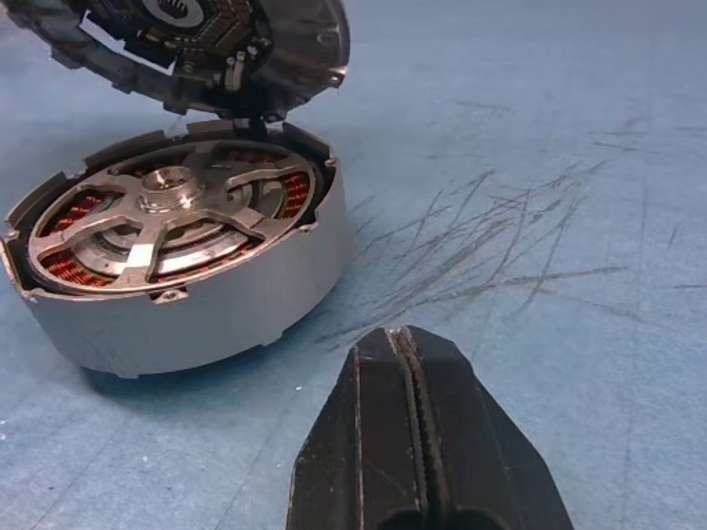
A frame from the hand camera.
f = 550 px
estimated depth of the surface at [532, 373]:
132 mm
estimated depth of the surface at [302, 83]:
173 mm
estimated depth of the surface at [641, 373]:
128 mm
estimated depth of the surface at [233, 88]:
179 mm
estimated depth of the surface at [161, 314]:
119 mm
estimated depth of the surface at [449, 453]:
66 mm
